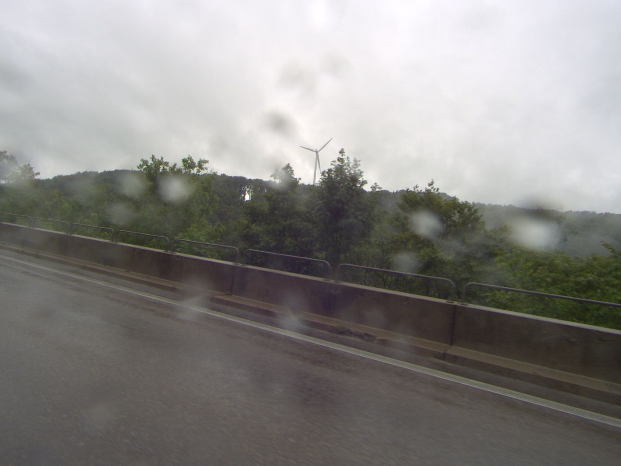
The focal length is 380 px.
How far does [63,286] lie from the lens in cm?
794

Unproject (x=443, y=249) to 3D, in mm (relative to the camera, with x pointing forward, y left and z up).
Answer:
(15853, -5399, -668)

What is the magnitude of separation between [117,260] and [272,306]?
5.77m

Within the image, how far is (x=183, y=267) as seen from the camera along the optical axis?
995 centimetres

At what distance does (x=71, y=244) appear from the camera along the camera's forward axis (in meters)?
12.3

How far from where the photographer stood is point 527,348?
20.4 feet

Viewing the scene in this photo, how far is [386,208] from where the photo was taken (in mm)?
14687

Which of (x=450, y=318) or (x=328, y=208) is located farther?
(x=328, y=208)

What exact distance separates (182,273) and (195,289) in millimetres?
816

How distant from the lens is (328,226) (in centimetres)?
1298

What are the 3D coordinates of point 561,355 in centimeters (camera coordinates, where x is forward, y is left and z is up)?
(602, -385, -183)

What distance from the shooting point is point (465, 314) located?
672 cm

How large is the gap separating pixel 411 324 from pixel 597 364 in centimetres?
273

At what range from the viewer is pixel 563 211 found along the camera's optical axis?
18.3 m

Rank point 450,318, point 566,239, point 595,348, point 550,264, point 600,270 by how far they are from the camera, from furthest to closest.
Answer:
1. point 566,239
2. point 550,264
3. point 600,270
4. point 450,318
5. point 595,348

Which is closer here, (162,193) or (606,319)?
(606,319)

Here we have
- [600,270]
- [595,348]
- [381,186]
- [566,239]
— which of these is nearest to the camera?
[595,348]

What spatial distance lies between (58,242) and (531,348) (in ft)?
45.6

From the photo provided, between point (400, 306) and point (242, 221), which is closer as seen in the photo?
point (400, 306)

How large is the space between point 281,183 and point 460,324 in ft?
35.8

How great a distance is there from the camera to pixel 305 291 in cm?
817

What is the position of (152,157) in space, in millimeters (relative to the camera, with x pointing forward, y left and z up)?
(19471, 8115, 3758)

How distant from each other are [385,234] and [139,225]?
14020mm
